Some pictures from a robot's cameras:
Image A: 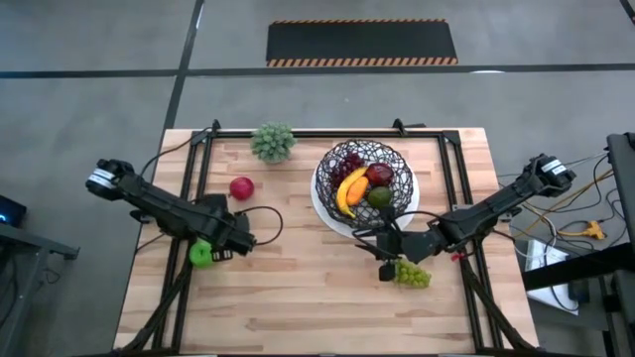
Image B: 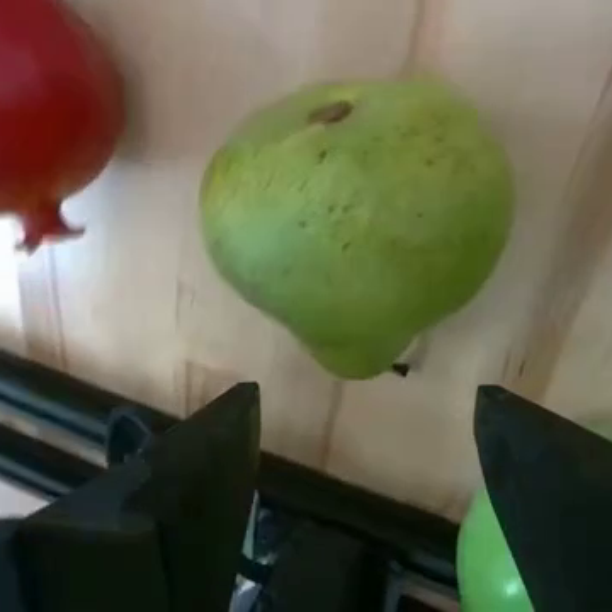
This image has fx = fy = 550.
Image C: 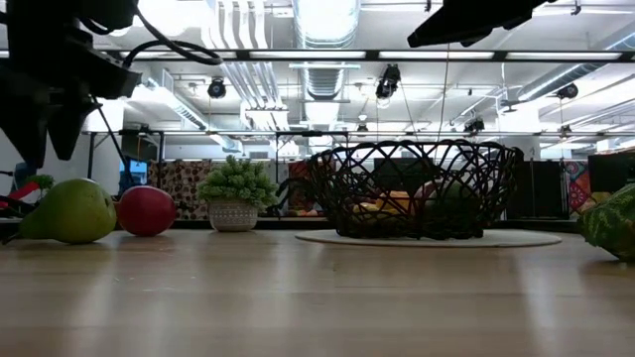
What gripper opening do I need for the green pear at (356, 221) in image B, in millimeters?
about 65 millimeters
